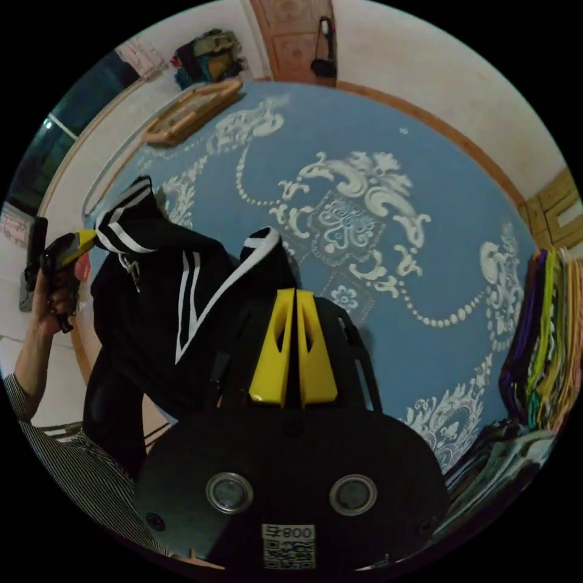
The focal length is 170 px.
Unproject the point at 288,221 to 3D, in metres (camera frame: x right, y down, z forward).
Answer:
(-0.003, -0.127, 0.277)

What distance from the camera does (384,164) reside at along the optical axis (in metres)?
0.26

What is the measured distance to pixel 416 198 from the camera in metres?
0.25

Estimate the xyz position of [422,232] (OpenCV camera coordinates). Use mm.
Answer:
(238, -114, 240)

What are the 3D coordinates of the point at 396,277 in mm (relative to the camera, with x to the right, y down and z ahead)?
(169, -31, 241)

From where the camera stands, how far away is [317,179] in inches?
10.98

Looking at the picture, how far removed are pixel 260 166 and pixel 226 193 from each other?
9.3 cm

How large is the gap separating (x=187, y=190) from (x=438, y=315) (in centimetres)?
58.9

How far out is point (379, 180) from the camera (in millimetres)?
261

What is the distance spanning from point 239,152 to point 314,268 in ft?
1.15

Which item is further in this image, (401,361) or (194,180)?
(194,180)

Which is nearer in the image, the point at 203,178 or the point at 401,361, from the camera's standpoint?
the point at 401,361

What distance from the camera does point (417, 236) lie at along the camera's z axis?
0.793 ft

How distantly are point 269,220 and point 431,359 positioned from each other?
367 millimetres

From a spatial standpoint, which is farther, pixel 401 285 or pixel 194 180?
pixel 194 180

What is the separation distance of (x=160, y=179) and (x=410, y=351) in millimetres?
756

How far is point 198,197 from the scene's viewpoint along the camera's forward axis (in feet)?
1.04

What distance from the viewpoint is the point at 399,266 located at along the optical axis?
9.56 inches

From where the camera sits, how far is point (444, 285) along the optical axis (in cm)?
22.6

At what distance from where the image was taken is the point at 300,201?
27.9 cm

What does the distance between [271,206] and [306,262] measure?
12.6 cm
